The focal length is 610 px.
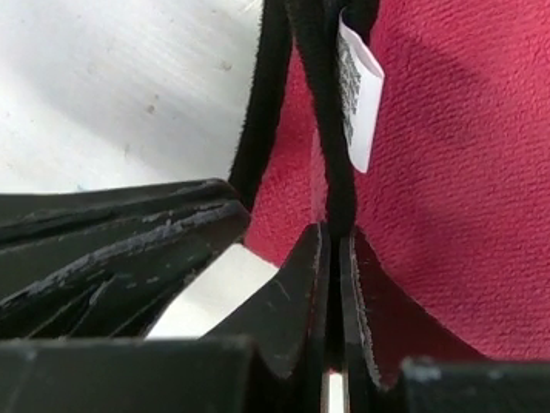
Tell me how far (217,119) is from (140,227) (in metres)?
0.068

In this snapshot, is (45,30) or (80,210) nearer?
(80,210)

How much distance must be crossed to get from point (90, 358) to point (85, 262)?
0.308 ft

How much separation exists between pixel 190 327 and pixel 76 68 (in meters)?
0.110

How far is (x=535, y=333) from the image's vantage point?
0.492 feet

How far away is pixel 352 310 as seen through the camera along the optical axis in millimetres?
92

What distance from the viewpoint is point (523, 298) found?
14.8 centimetres

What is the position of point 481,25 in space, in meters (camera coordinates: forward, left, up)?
(0.125, -0.044, 0.039)

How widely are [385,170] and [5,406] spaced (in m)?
0.126

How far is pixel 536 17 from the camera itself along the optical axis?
0.388 feet

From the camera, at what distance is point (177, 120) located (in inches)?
7.99

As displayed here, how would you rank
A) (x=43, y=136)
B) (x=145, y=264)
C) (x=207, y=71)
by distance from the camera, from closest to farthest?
(x=145, y=264) < (x=207, y=71) < (x=43, y=136)

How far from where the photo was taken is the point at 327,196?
0.145 m

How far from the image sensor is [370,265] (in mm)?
112

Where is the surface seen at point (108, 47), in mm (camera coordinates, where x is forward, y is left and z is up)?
(202, 54, 52)

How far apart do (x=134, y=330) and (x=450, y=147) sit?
0.089 m

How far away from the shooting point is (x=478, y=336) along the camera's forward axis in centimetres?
16.1

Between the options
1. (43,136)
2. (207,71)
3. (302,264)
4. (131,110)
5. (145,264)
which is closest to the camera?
(302,264)

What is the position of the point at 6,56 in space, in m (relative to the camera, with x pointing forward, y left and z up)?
(0.227, 0.097, 0.055)

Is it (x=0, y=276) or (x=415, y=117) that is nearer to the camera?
(x=0, y=276)

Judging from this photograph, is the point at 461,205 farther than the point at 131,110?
No

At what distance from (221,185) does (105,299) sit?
0.126 ft

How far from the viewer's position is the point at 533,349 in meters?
0.152
